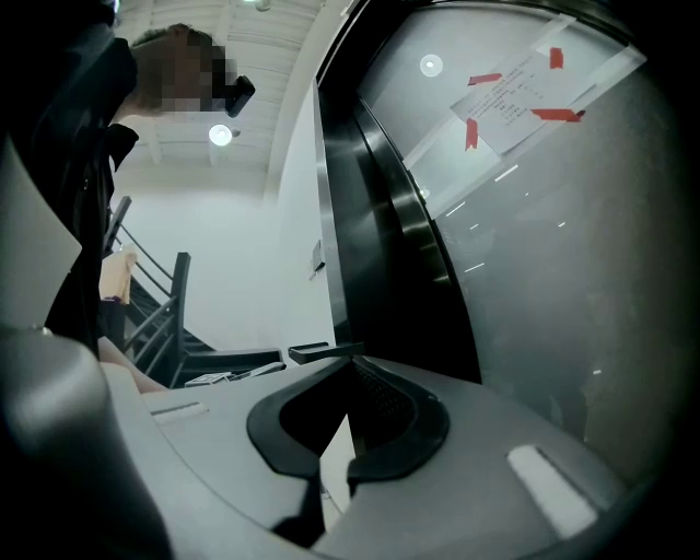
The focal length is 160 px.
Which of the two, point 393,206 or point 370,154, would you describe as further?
point 370,154

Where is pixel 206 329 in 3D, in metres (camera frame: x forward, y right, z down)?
(2.419, -2.737, 1.032)

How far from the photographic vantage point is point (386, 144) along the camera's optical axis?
0.507 m

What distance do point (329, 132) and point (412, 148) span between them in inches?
13.02

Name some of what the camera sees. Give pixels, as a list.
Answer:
- dark stair railing [153,317]

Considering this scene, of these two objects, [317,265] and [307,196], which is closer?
[317,265]

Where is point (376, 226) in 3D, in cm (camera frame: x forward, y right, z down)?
(41.5, 6.4, -12.4)

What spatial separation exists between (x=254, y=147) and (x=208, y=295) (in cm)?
411.3

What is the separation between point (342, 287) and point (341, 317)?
58 mm

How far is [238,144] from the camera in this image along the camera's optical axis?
3.331 m

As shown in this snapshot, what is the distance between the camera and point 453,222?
0.337m

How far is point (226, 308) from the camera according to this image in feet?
8.862

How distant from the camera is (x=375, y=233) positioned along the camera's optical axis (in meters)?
0.404

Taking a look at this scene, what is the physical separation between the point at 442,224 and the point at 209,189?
5308mm

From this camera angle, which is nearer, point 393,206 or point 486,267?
point 486,267

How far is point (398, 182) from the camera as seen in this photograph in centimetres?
46.6

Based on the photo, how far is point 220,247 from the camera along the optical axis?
2.983 m

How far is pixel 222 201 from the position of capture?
3.308 m
